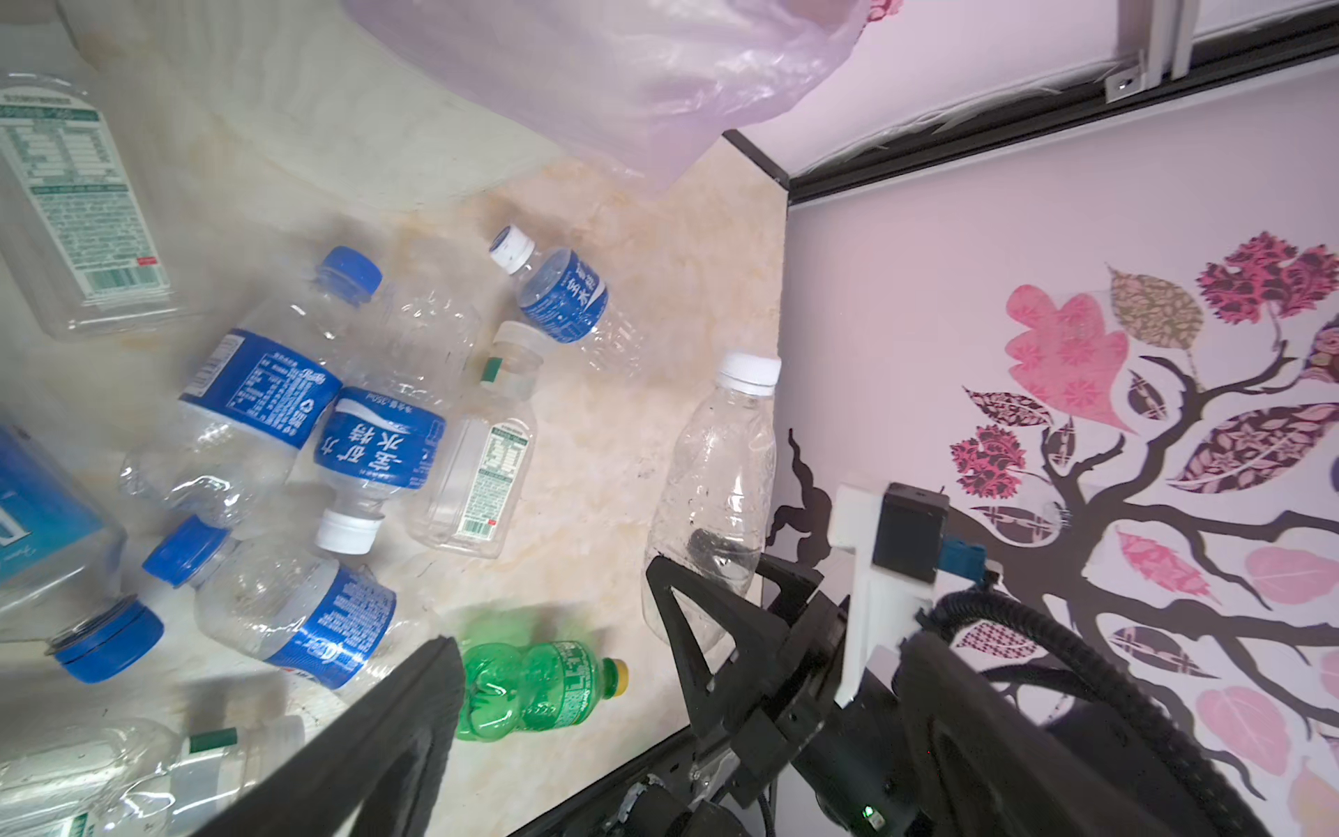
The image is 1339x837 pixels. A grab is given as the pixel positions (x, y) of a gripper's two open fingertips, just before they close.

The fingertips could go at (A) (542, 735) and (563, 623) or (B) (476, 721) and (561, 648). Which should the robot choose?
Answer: A

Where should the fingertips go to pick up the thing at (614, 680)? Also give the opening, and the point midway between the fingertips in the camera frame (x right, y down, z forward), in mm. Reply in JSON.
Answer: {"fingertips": [[540, 737], [552, 624]], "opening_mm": 87, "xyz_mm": [-111, 222, 395]}

